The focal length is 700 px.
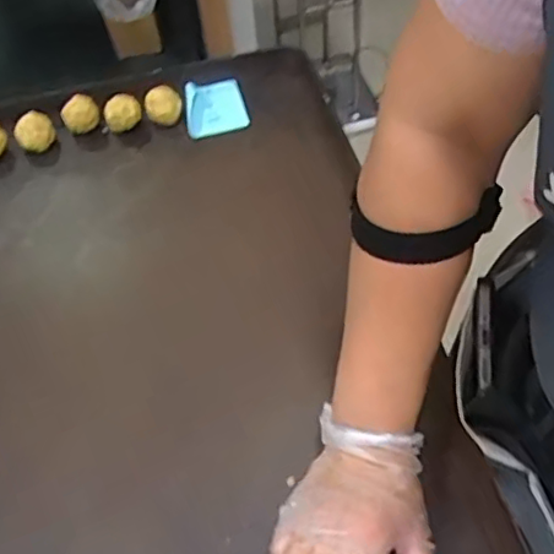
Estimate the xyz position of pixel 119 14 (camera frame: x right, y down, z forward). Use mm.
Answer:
(-283, -472, 1225)

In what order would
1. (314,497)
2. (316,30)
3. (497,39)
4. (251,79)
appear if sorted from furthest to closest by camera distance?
(316,30) → (251,79) → (314,497) → (497,39)

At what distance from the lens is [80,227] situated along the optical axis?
2.240 feet

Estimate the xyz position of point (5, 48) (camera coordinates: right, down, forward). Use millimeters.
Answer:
(-614, -517, 1546)

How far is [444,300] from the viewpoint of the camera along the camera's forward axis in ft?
1.416

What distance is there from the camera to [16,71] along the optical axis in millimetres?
1595

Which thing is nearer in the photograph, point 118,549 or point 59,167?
point 118,549

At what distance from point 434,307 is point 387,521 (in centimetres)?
13.0

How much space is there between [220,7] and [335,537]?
4.386 ft

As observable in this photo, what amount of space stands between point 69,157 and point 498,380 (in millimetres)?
515

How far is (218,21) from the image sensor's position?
61.03 inches

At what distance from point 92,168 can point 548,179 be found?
1.767ft

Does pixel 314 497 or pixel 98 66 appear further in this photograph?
pixel 98 66

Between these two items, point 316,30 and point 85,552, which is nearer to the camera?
point 85,552

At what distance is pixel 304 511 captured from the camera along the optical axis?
45.3 centimetres

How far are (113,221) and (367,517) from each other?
1.270 ft

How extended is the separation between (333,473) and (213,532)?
0.325ft

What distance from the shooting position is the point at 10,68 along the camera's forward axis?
5.183 feet

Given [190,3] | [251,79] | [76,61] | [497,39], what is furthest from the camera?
[76,61]

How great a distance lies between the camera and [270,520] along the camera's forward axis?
1.618 feet

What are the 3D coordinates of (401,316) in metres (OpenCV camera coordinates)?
(0.077, 0.024, 0.440)

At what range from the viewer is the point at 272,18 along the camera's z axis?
6.286ft

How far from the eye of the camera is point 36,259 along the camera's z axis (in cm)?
65.9
